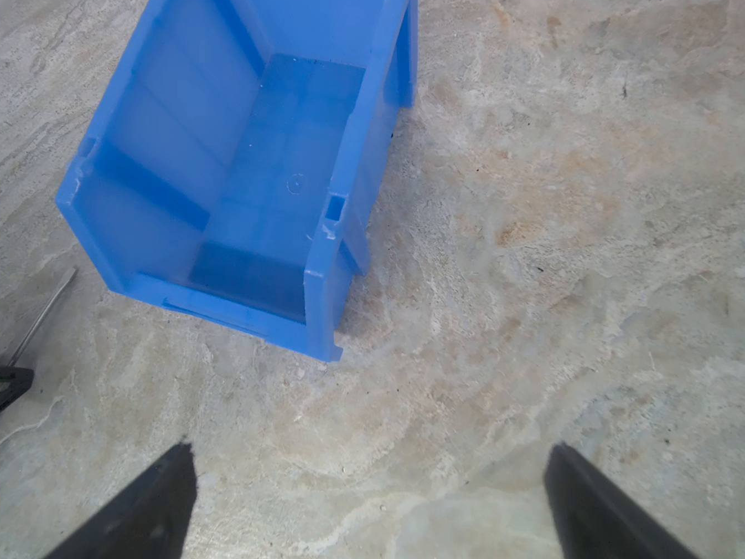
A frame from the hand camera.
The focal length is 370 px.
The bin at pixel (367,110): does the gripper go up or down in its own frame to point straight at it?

up

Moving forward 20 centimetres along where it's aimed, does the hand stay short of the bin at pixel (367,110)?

nope

